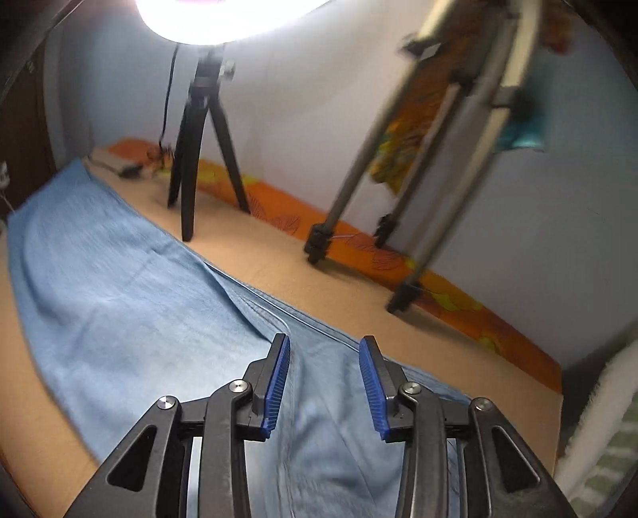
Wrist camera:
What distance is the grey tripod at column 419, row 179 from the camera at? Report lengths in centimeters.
25.3
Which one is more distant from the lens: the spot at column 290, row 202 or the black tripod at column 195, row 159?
spot at column 290, row 202
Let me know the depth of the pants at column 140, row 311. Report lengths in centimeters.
19.7
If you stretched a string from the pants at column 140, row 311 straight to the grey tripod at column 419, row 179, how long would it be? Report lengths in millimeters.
335
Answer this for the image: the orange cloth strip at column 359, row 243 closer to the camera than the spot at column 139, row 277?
no
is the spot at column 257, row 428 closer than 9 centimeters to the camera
yes
